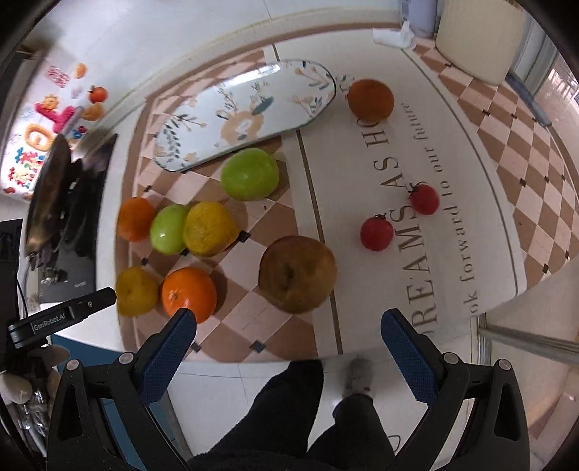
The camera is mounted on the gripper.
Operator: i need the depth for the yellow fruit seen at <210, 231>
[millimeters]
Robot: 201
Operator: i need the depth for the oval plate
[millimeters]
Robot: 266
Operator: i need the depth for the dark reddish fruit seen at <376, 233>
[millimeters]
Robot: 188
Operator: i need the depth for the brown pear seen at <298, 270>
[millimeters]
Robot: 166
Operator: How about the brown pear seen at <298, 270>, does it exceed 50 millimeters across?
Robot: yes
